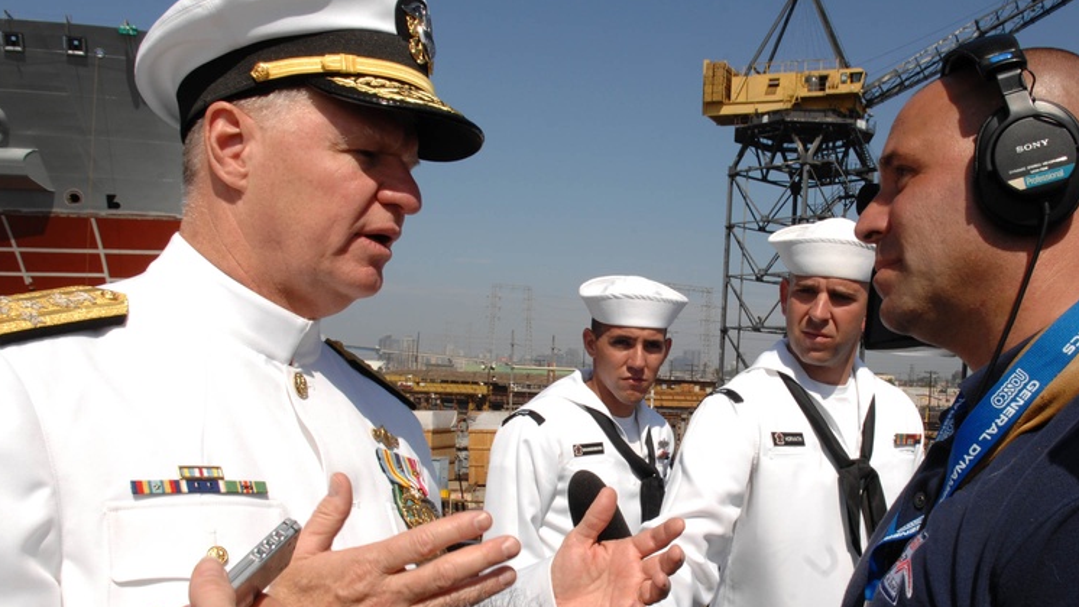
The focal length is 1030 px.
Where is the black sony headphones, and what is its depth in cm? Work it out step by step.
Pixel: (1023, 143)
Edge pixels: (987, 35), (1050, 227)
Size in the image = √((1050 − 987)² + (227 − 35)²) = 202 px
Real size ≈ 15.8 cm
Depth = focal length × real size ÷ size in the image = 1030 × 15.8 ÷ 202 = 80.6 cm
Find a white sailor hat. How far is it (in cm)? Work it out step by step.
Pixel: (303, 44)
Edge pixels: (149, 29), (433, 55)
Size in the image = √((433 − 149)² + (55 − 29)²) = 285 px
Real size ≈ 24.3 cm
Depth = focal length × real size ÷ size in the image = 1030 × 24.3 ÷ 285 = 87.8 cm
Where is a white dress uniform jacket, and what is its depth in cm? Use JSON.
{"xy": [774, 541], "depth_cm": 165.4}
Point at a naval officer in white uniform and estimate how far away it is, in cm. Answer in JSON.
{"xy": [598, 448], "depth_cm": 227.8}
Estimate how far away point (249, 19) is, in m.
0.857
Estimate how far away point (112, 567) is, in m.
0.722
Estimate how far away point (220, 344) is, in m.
0.846
